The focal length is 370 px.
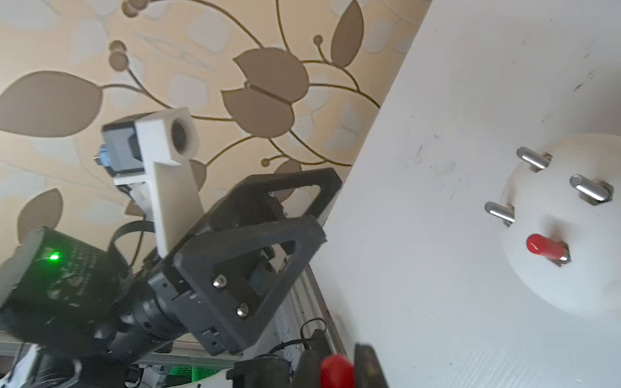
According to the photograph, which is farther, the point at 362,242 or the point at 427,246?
the point at 362,242

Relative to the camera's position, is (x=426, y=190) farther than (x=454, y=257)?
Yes

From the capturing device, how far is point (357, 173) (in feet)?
2.112

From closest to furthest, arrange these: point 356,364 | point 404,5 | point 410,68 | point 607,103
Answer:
point 356,364 → point 607,103 → point 410,68 → point 404,5

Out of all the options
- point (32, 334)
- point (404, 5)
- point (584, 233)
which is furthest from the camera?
point (404, 5)

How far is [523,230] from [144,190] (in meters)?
0.258

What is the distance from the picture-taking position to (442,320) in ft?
1.374

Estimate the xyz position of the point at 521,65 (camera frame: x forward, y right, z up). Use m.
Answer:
(0.396, 0.243, 0.138)

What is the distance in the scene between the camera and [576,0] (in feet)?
1.161

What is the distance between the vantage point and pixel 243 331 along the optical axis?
0.753ft

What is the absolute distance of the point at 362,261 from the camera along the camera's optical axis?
0.578m

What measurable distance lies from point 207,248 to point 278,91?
0.478 meters

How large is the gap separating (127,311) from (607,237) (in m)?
0.312

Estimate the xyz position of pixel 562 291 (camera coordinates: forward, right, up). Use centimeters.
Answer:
(22.6, 15.9, -5.6)

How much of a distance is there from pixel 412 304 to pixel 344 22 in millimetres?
451

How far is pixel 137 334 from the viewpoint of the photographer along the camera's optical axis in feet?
0.922

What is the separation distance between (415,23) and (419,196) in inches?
13.85

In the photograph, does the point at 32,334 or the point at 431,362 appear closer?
the point at 32,334

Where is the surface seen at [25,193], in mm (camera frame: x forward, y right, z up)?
(622, -457, 4)

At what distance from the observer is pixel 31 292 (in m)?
0.252

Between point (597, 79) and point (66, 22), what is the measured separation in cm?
66.0

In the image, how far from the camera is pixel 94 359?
31.9 centimetres

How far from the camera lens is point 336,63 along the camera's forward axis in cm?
65.9
